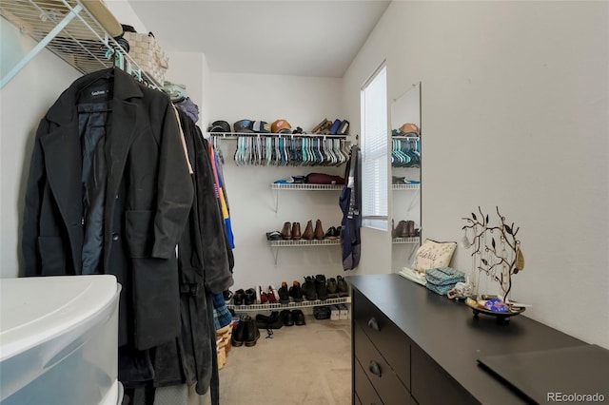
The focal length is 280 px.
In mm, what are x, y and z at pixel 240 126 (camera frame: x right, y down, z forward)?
(-655, -771, 2889)

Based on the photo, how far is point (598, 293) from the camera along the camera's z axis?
76 centimetres

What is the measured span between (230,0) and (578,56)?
6.65 feet

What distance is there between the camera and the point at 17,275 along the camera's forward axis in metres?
1.01

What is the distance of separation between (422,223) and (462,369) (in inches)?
42.3

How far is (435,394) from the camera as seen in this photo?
0.73 metres

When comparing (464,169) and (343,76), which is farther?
(343,76)

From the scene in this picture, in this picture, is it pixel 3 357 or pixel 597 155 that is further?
pixel 597 155

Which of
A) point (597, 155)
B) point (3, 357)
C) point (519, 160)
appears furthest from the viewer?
point (519, 160)

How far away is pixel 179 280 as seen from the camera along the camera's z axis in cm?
125

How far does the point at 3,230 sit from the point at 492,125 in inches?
71.7

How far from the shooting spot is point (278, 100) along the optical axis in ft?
10.6

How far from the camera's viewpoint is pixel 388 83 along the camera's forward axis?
2096mm

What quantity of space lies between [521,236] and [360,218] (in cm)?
177

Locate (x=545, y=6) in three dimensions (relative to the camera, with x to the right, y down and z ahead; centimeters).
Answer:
(78, -64, 92)

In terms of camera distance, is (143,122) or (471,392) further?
(143,122)

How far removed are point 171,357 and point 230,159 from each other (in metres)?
2.21

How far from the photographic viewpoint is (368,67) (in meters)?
2.51

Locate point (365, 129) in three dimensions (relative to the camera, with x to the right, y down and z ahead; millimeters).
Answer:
(585, -694, 2701)

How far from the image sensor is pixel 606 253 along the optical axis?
0.75 m

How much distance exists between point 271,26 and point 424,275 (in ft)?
7.16

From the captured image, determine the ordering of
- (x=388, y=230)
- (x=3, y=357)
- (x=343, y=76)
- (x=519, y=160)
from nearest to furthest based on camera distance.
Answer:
(x=3, y=357) < (x=519, y=160) < (x=388, y=230) < (x=343, y=76)

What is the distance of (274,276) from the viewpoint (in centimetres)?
318
